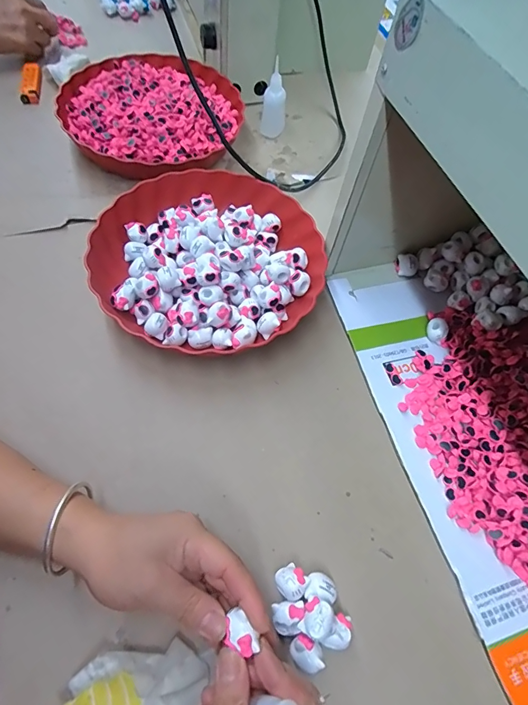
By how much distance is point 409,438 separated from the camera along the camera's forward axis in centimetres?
38.7

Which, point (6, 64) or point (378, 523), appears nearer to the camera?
point (378, 523)

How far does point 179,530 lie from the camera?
0.261 metres

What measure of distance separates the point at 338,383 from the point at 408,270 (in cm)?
17.1

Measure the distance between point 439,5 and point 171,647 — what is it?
457mm

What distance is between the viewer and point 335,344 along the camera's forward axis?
1.418 ft

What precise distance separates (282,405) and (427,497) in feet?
0.506

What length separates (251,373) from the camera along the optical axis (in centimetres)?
41.6

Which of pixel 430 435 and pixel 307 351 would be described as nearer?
pixel 430 435

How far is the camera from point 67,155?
0.550 m

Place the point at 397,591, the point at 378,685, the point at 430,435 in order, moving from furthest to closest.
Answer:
1. the point at 430,435
2. the point at 397,591
3. the point at 378,685

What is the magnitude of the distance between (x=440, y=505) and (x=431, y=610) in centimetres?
8.2

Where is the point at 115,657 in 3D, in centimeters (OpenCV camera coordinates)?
(-10.4, 21.4, 28.5)

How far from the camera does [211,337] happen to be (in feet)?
1.352

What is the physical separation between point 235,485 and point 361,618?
0.146 meters

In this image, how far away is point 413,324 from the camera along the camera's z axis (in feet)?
1.487

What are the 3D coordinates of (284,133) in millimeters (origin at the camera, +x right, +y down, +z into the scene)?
(32, -342, 636)

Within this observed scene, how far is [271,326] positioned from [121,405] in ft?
0.539

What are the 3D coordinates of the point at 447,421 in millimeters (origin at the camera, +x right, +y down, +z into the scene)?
(177, 67, 393)

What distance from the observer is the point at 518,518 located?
34.1 centimetres

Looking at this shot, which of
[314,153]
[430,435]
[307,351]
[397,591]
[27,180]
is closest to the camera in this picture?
[397,591]

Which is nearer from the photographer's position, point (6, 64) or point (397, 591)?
point (397, 591)

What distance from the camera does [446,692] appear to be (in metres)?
0.304
